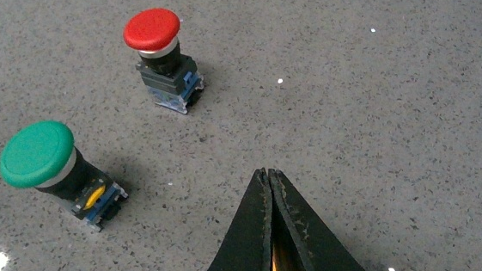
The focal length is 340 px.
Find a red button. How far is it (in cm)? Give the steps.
Pixel: (152, 29)
Endpoints: (125, 30), (178, 30)
Size in the image = 178 - 125 = 53 px
Real size ≈ 3.6 cm
Distance from the camera = focal length * real size / size in the image = 340 * 3.6 / 53 = 23.1 cm
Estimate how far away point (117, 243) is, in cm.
22.0
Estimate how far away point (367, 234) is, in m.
0.203
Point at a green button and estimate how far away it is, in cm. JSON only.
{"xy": [37, 152], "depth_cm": 17.8}
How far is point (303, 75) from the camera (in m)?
0.285
